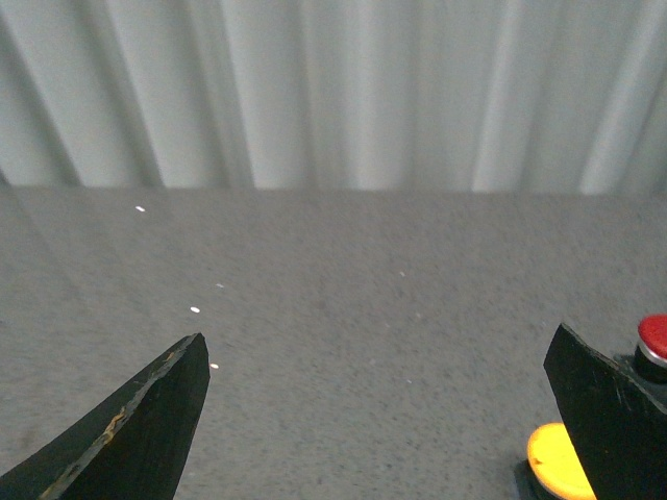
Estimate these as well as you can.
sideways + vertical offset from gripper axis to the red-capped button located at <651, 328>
19.8 cm to the right; 10.5 cm down
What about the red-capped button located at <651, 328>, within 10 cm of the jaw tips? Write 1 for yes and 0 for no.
0
